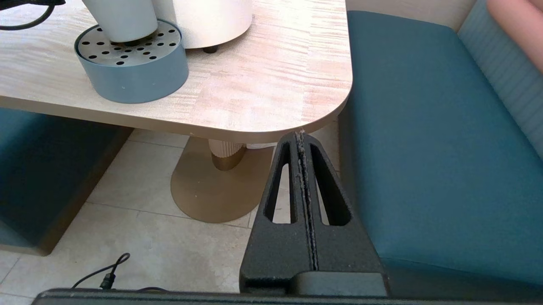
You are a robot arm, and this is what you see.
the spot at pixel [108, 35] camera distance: 31 cm.
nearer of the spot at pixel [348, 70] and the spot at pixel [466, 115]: The spot at pixel [348, 70].
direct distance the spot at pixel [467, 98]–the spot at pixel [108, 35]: 98 cm.
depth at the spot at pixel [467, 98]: 86 cm.
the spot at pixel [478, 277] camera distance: 55 cm.
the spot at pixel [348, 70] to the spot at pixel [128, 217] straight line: 95 cm.
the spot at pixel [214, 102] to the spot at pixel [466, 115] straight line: 80 cm.
